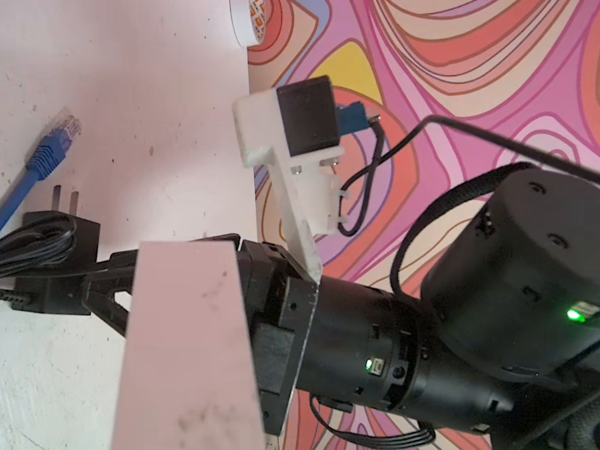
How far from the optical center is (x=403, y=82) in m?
0.66

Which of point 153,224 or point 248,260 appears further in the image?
point 153,224

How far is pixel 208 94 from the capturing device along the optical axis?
0.46 m

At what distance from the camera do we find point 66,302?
7.48 inches

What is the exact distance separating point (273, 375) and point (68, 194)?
155 millimetres

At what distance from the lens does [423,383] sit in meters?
0.22

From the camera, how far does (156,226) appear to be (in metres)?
0.34

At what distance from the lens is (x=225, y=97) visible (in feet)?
1.70

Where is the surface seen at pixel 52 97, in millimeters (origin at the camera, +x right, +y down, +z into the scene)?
(-141, -69, 217)

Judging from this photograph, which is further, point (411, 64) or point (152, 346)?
point (411, 64)

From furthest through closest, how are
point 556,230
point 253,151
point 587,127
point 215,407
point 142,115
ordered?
point 587,127 → point 142,115 → point 253,151 → point 556,230 → point 215,407

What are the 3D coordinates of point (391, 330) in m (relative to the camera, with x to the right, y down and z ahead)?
(0.039, 0.046, 0.217)

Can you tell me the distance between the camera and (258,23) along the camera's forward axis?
0.60 meters

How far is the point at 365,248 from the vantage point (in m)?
0.71

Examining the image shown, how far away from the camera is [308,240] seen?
0.20 m

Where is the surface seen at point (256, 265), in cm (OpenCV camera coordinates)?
(-2.0, 1.7, 18.5)

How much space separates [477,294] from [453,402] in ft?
0.20

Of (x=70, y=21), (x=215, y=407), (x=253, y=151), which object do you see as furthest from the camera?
(x=70, y=21)

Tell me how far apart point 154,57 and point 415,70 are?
16.36 inches

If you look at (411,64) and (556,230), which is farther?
(411,64)

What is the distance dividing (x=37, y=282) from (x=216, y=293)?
0.472ft

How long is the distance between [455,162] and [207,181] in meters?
0.37

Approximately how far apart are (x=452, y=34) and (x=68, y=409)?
62.2cm
